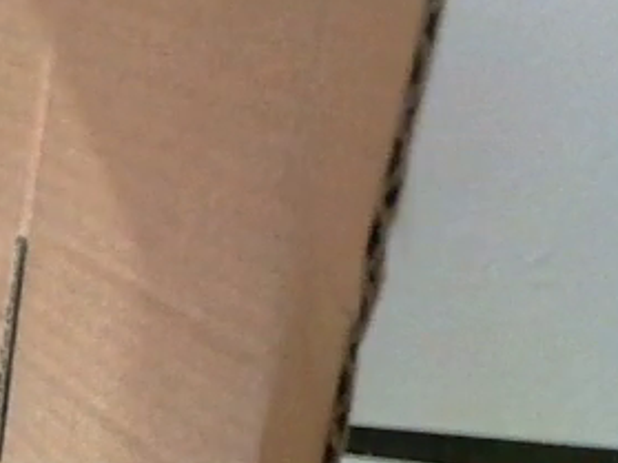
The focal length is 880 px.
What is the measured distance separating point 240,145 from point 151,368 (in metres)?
0.034

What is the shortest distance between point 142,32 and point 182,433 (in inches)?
2.17

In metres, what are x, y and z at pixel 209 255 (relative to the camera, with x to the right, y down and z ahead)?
(-0.013, 0.003, 0.112)

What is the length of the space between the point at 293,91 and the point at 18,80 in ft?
0.193

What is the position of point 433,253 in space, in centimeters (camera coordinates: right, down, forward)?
(1.4, 0.3, 10.5)

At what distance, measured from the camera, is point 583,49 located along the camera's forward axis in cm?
9.5

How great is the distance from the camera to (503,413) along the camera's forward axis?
3.89 inches

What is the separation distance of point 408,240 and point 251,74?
1.11 inches

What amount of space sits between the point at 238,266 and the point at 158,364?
0.066ft

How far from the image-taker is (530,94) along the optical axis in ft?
0.325

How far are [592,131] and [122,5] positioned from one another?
0.068 metres

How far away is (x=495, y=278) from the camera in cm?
10.0

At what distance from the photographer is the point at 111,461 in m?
0.124

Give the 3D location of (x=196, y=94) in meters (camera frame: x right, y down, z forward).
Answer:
(-0.015, -0.018, 0.114)

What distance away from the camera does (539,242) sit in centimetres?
9.7

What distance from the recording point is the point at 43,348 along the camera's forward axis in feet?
0.447

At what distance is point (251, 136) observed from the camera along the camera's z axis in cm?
10.8

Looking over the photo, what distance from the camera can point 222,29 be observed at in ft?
0.366
